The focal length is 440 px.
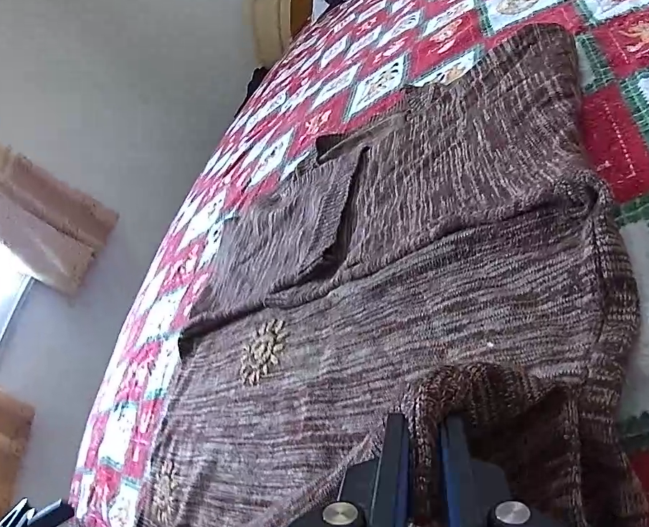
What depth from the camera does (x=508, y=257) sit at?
169mm

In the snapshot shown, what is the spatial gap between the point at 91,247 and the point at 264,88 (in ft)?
2.965

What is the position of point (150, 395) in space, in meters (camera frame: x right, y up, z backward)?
(-0.216, -0.149, -0.486)

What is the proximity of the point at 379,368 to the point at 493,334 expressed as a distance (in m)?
0.064

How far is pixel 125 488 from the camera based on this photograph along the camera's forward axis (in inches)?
16.42

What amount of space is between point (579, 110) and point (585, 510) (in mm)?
185

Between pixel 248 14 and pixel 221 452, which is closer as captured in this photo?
pixel 221 452

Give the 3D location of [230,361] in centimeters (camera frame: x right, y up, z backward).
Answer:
(-7.8, -7.7, -34.8)

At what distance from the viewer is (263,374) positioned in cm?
29.3

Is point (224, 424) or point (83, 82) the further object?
point (83, 82)

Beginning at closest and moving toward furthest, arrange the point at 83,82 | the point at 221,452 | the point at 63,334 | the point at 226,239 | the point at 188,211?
the point at 221,452 → the point at 226,239 → the point at 188,211 → the point at 63,334 → the point at 83,82

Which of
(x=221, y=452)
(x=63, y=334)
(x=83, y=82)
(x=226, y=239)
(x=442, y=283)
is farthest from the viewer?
(x=83, y=82)

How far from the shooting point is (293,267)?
33.5 cm

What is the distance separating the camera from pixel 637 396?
10.4cm

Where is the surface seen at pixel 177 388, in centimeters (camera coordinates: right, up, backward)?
(-15.0, -11.7, -40.9)

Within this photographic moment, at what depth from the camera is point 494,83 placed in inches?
10.04

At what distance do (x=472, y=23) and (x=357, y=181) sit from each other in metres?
0.234

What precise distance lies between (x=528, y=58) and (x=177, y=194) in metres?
1.901

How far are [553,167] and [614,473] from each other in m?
0.125

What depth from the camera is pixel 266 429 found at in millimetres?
256

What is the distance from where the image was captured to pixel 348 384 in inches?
8.41

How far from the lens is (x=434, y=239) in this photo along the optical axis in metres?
0.211

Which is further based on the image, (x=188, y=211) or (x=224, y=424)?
(x=188, y=211)
